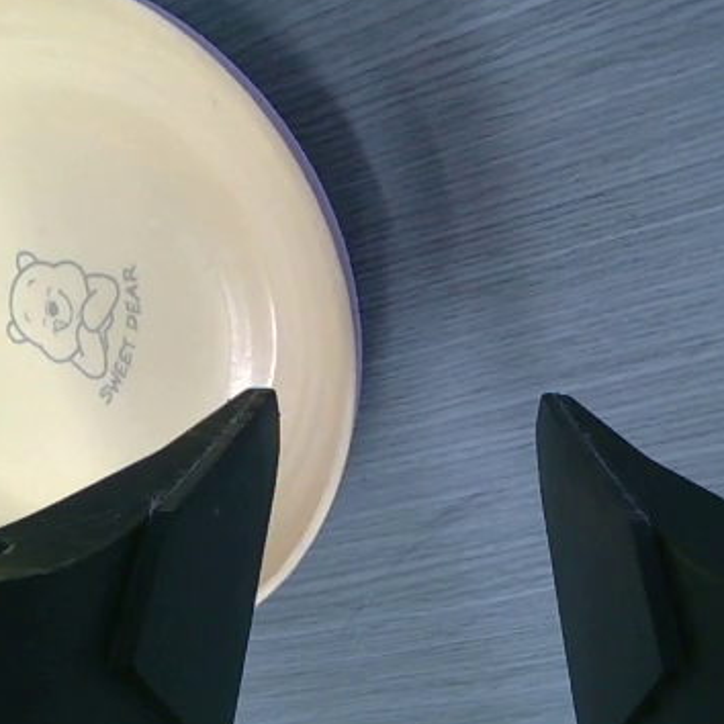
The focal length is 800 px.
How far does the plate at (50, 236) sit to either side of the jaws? 10.6 cm left
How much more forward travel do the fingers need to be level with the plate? 8.6 cm
